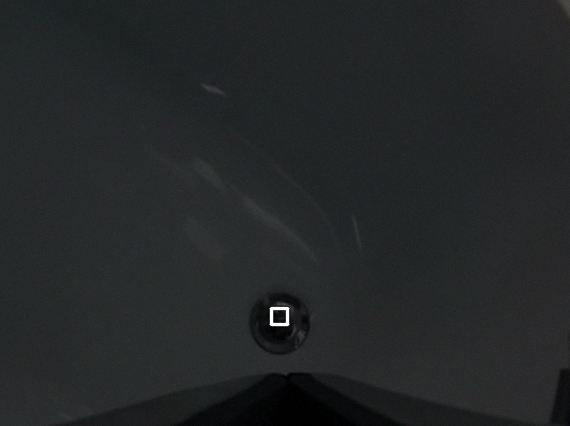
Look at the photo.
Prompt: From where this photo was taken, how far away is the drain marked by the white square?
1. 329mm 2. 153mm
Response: 1.

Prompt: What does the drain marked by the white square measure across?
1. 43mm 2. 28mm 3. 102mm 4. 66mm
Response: 4.

